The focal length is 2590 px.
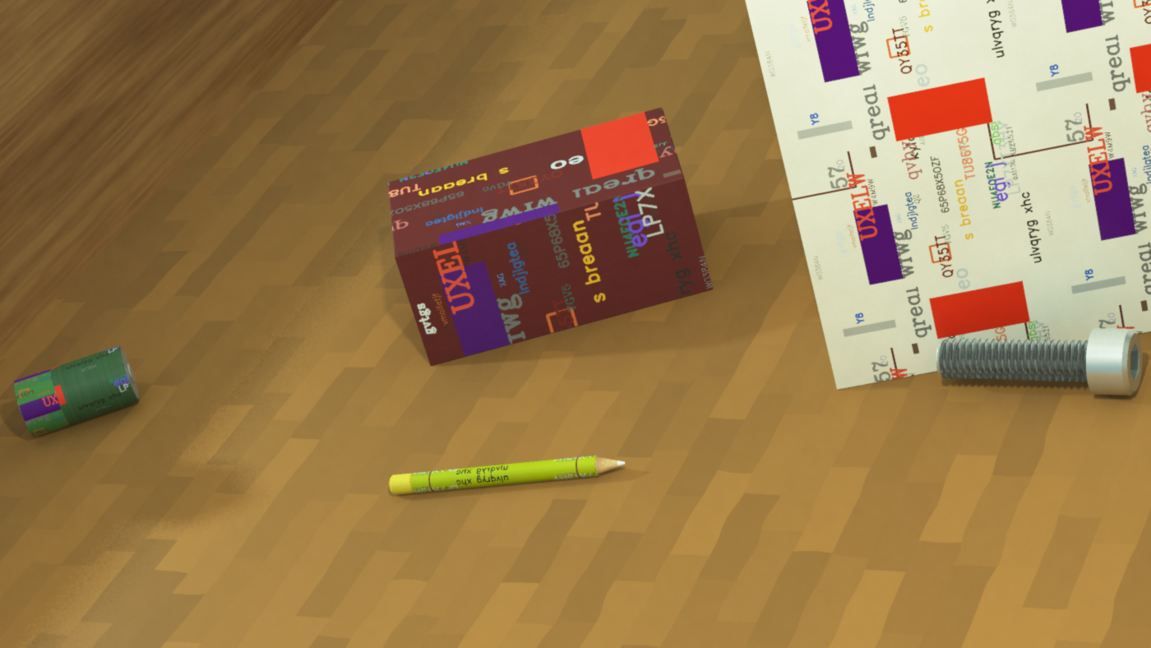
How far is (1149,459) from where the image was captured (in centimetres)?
116.2

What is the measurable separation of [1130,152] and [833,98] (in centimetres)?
14.0

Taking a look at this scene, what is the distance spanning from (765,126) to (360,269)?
252mm

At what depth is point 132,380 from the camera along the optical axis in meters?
1.424

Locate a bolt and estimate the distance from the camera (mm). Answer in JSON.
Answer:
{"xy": [1049, 360], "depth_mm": 1211}

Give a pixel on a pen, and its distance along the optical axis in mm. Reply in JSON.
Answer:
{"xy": [501, 474], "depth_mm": 1267}

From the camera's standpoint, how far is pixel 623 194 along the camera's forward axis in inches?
53.01

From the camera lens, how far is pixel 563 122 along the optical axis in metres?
1.594

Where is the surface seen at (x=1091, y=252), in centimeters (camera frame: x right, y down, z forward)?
(24.4, -3.4, 122.4)

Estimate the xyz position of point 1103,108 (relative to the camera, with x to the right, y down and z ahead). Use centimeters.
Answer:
(24.2, -9.8, 118.4)

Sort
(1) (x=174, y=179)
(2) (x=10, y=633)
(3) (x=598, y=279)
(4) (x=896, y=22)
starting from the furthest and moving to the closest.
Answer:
1. (1) (x=174, y=179)
2. (3) (x=598, y=279)
3. (2) (x=10, y=633)
4. (4) (x=896, y=22)

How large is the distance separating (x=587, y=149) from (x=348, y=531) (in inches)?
10.30

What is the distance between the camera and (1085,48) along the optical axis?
1.168m

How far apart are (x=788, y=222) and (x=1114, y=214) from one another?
24.9cm

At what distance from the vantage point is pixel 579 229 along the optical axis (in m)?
1.354

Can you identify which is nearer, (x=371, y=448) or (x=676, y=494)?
(x=676, y=494)

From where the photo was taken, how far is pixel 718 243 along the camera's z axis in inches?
55.97

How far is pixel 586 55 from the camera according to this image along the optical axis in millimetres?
1667

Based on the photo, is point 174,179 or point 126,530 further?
point 174,179
